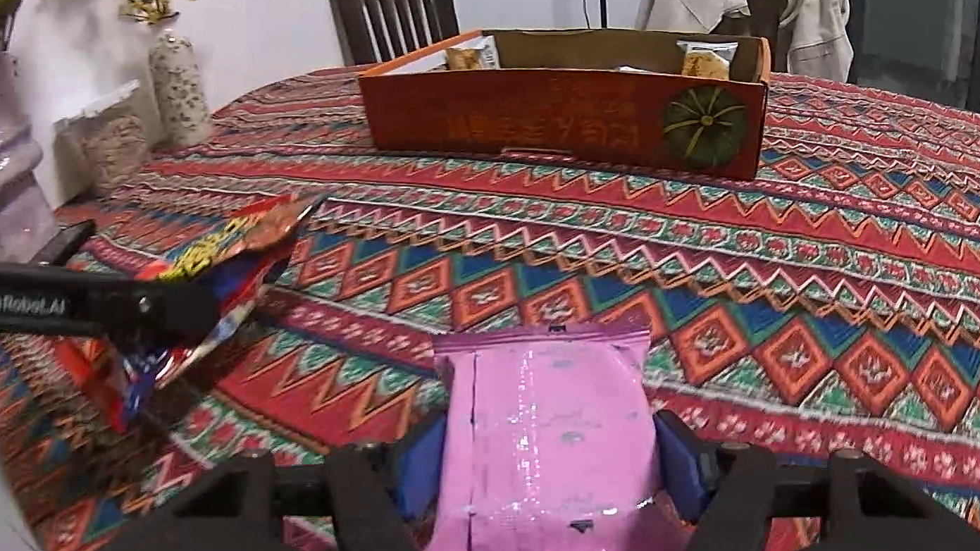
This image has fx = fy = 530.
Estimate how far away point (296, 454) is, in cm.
17.3
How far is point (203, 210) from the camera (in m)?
0.374
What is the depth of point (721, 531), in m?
0.066
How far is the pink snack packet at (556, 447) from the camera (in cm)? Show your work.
Actual size ≈ 5.2 cm
Endpoints: (444, 456), (655, 440)
Apparent size = √((655 - 444)² + (456 - 440)²) = 212 px
Depth = focal length · actual size / apparent size = 530 · 5.2 / 212 = 13.0 cm
